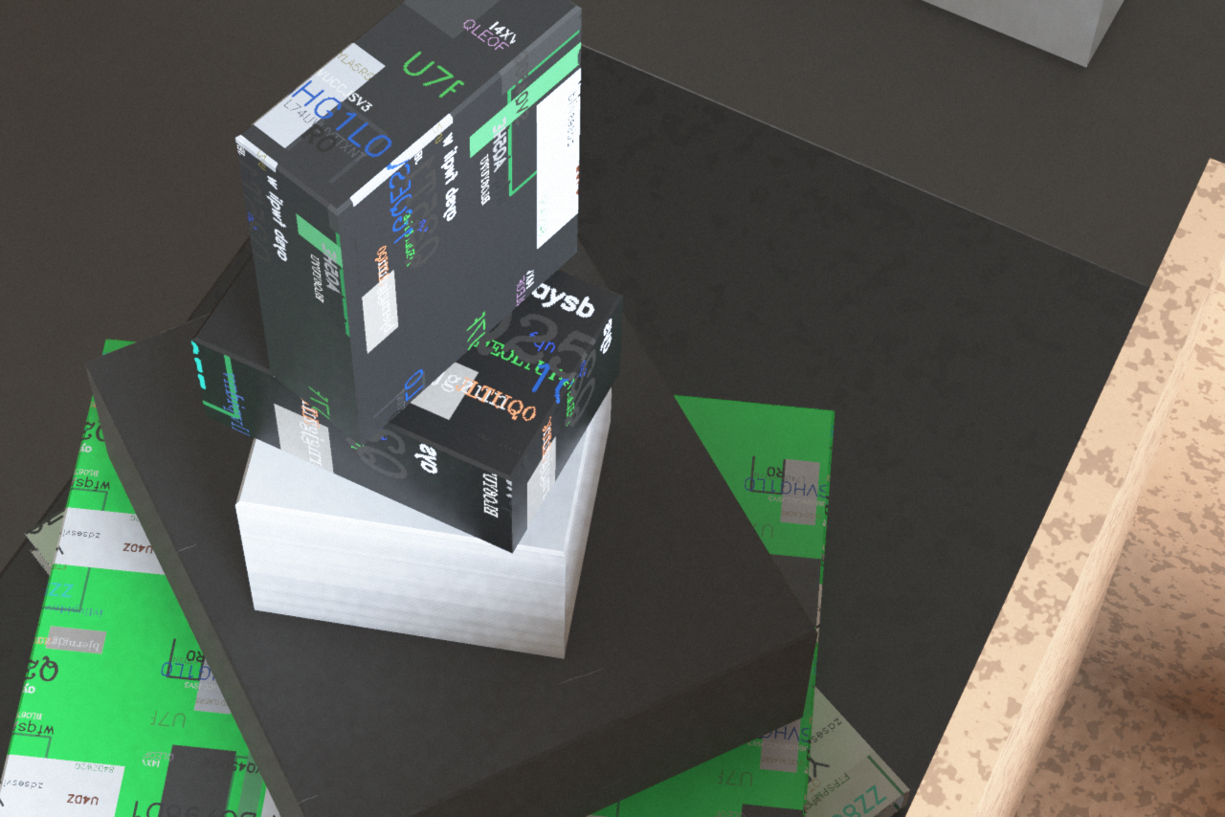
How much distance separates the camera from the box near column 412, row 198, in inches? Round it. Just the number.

22

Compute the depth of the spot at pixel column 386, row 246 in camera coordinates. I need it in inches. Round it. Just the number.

22

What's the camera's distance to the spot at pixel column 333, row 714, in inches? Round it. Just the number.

27

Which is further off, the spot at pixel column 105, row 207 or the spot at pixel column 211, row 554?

spot at pixel column 105, row 207

